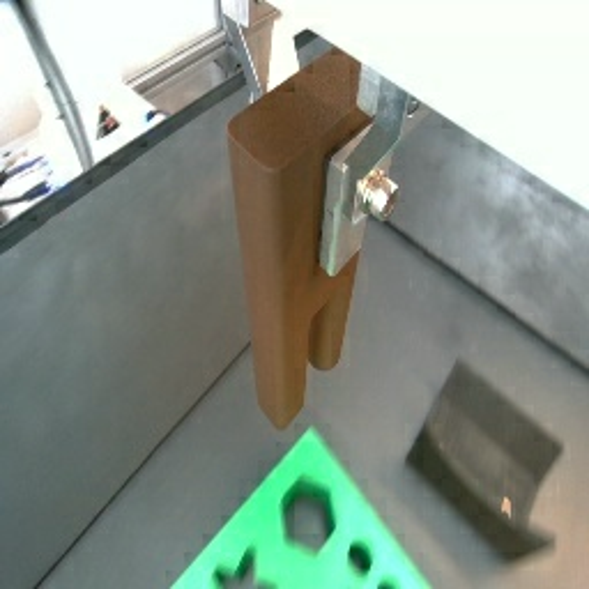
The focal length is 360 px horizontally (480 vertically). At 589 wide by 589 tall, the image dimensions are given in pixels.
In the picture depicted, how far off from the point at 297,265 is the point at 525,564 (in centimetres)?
37.1

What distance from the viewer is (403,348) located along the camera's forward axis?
468 millimetres

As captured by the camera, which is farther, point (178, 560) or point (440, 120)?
point (440, 120)

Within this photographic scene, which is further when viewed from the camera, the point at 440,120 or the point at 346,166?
the point at 440,120

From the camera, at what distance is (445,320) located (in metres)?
0.49

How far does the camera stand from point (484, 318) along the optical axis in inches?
19.26

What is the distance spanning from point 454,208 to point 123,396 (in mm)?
474

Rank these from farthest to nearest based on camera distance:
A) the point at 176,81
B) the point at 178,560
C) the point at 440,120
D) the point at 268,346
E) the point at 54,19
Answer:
1. the point at 176,81
2. the point at 440,120
3. the point at 54,19
4. the point at 178,560
5. the point at 268,346

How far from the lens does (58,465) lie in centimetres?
34.9

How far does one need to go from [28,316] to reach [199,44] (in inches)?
29.30

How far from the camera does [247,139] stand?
0.12m

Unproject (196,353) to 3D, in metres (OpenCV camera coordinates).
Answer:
(-0.107, 0.050, 0.426)

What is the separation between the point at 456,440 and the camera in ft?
1.32

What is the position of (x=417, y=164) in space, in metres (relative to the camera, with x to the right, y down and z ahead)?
(0.197, -0.151, 0.545)

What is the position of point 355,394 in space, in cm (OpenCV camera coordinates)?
(8.2, 8.9, 43.7)

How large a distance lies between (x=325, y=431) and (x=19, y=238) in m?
0.34

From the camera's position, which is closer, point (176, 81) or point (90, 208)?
point (90, 208)

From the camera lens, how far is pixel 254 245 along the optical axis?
14.1 cm

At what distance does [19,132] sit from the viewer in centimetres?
66.0

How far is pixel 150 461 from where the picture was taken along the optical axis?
39.9 cm

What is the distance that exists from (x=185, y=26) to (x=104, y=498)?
0.83 metres

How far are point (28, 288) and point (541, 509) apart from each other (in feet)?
1.77

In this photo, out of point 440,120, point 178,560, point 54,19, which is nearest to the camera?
point 178,560
